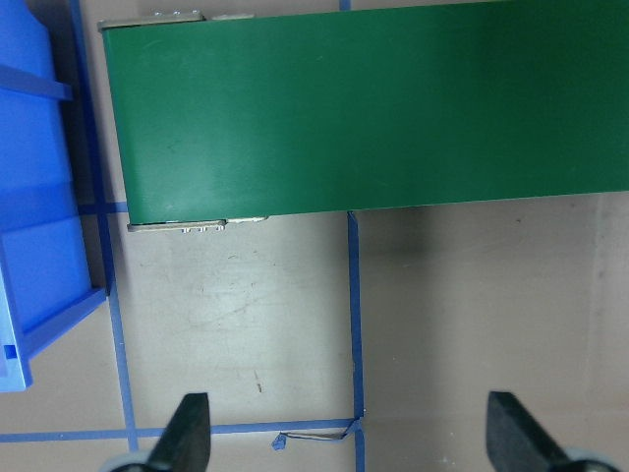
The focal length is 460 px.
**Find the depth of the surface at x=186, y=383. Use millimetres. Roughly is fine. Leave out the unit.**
477

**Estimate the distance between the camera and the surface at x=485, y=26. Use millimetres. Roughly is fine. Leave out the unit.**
355

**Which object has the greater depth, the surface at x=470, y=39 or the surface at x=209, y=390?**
surface at x=209, y=390

